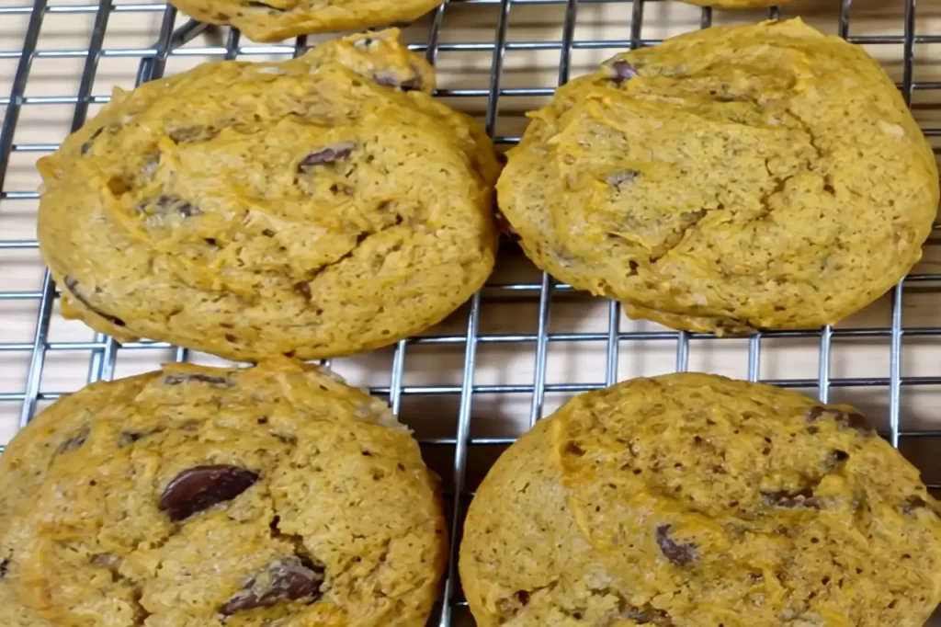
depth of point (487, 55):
23.8 cm
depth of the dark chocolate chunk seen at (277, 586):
19.1 cm
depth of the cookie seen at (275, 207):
20.1 cm
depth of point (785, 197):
19.5 cm
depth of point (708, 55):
20.5 cm
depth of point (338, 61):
21.3 cm
